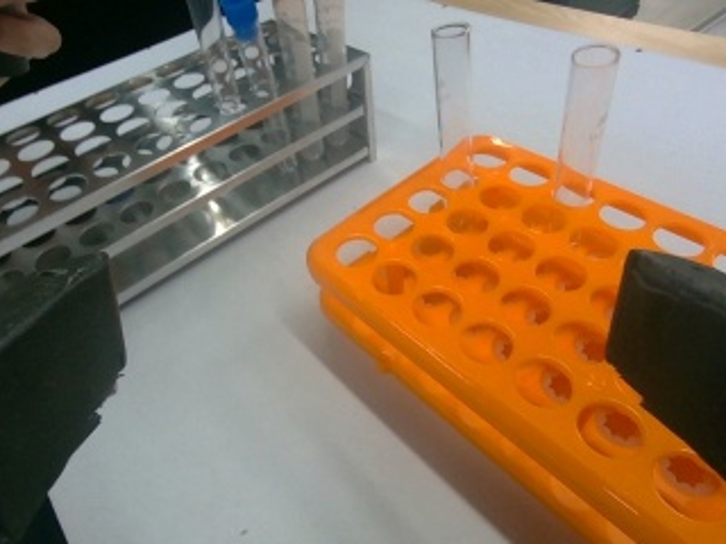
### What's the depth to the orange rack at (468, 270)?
20.0 cm

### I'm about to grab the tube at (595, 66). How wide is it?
1.5 cm

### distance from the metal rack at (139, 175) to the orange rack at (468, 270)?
15.7 cm

